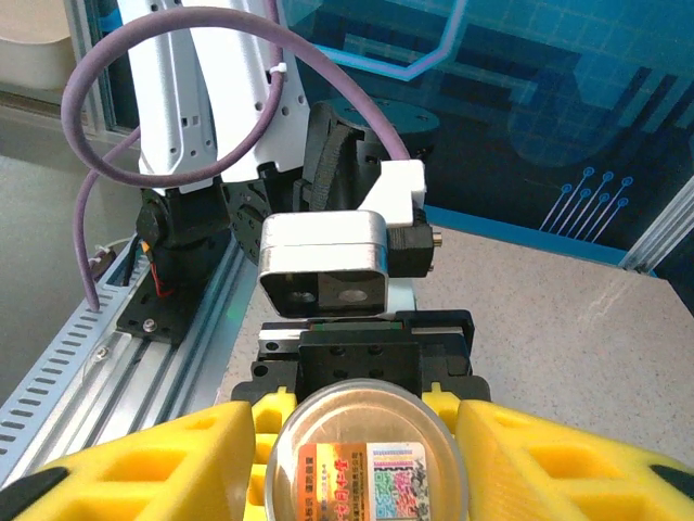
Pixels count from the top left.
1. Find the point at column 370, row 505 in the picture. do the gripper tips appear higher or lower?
higher
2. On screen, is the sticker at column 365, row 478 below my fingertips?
yes
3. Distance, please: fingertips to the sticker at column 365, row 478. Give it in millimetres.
approx 13mm
